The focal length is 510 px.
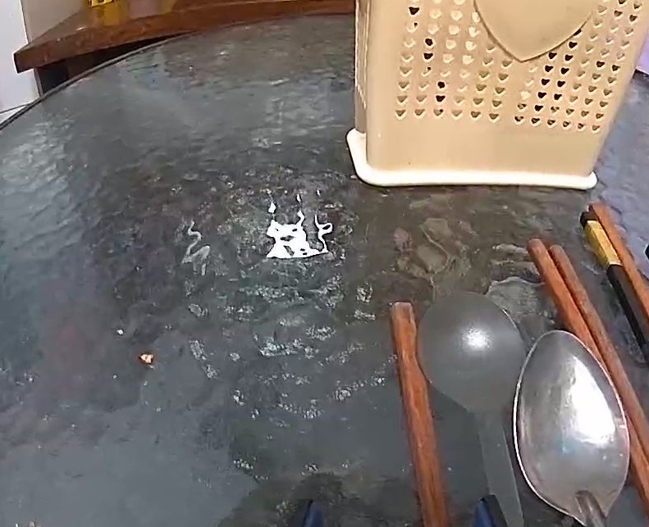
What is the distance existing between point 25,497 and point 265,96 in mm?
294

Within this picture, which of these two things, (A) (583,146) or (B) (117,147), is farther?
(B) (117,147)

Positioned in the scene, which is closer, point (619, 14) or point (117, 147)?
point (619, 14)

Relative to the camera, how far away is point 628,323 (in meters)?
0.174

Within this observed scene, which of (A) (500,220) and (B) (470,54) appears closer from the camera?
(B) (470,54)

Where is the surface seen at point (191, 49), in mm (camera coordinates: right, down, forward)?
(-138, -221, 468)

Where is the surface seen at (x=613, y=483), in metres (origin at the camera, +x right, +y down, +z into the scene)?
(0.082, 0.060, 0.116)

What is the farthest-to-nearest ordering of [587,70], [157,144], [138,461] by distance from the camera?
[157,144] > [587,70] > [138,461]

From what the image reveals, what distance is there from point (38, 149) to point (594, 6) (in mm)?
346

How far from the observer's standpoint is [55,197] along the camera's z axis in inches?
10.22

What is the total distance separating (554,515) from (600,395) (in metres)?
0.037

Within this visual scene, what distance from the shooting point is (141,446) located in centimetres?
14.0

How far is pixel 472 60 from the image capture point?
20.4 centimetres

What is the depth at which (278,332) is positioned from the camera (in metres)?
0.173

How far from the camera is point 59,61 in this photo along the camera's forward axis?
0.671 metres

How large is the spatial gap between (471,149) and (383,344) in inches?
4.70

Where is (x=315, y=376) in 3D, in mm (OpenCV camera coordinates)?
(-3, 36, 158)

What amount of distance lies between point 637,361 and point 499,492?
0.083 m

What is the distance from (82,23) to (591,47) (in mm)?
806

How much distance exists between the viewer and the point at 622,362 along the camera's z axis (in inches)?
6.25

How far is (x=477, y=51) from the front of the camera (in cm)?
19.9

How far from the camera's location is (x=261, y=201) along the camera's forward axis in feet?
0.778

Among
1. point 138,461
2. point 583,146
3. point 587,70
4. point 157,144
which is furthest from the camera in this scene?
point 157,144
